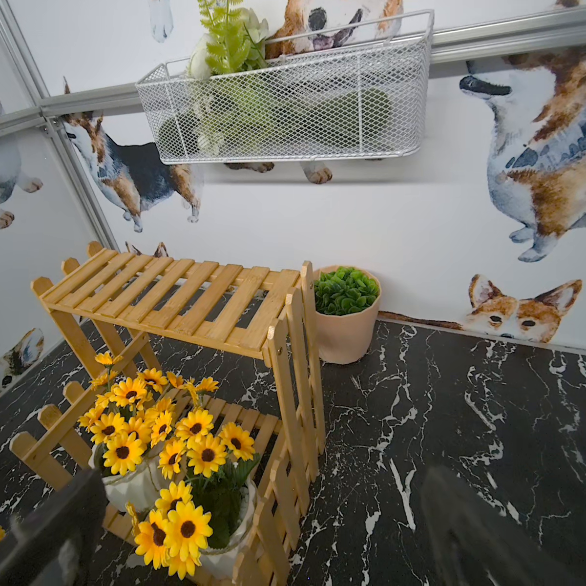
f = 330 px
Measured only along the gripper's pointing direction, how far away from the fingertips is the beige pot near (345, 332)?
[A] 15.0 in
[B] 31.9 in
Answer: A
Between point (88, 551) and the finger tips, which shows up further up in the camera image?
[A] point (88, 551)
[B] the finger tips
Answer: B
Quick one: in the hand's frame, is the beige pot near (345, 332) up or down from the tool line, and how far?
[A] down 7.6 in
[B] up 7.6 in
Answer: A
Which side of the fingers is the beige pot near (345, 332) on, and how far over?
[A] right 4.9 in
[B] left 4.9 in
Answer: A
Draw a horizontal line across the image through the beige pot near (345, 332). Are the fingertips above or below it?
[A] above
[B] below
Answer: B
